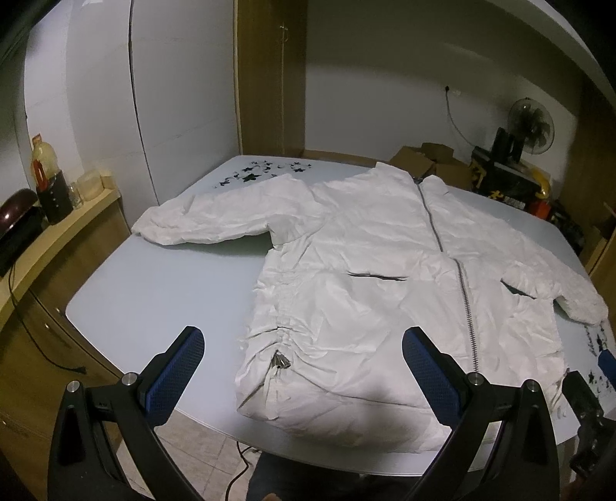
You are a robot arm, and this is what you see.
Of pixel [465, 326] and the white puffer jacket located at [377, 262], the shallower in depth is pixel [465, 326].
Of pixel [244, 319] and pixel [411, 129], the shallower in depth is pixel [244, 319].
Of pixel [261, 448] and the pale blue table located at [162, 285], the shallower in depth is pixel [261, 448].
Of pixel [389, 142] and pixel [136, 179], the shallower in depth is pixel [136, 179].
